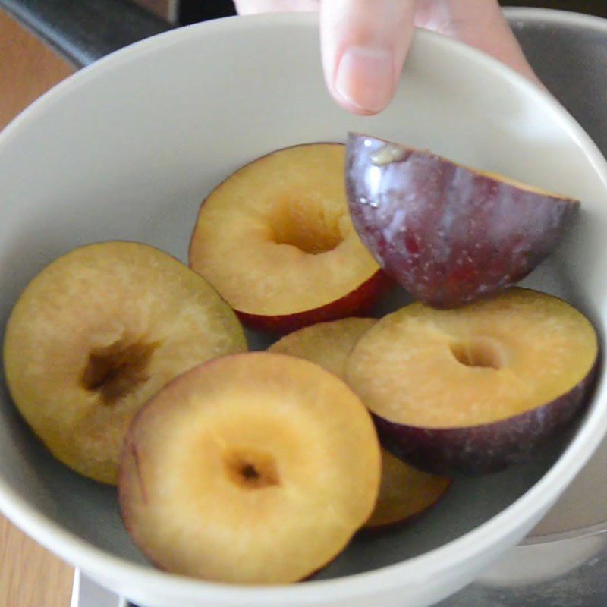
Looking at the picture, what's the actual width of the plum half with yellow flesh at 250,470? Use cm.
5.2
